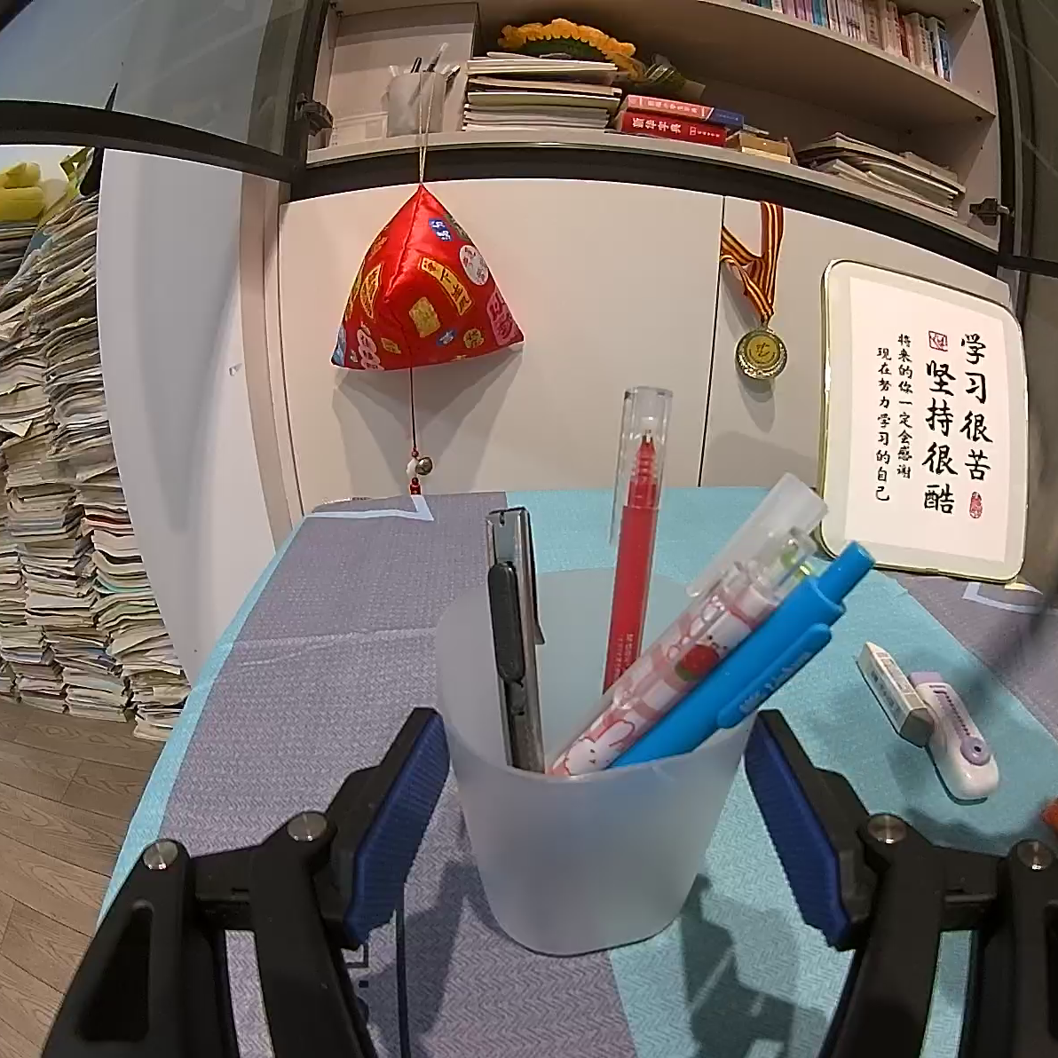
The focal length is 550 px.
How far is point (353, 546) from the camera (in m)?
0.350
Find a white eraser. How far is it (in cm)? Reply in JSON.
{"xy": [893, 689], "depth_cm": 22.7}
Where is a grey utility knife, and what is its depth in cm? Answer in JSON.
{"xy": [513, 640], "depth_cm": 11.6}
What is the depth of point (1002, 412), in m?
0.336
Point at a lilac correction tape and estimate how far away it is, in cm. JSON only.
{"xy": [955, 733], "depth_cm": 19.7}
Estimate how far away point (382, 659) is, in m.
0.248
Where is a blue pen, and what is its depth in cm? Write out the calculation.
Position in the image: (742, 675)
Edge pixels: (729, 653), (770, 696)
Apparent size = √((770 − 729)² + (696 − 653)²) = 59 px
Physical size ≈ 1.1 cm
Depth = focal length × physical size / apparent size = 550 × 1.1 / 59 = 10.3 cm
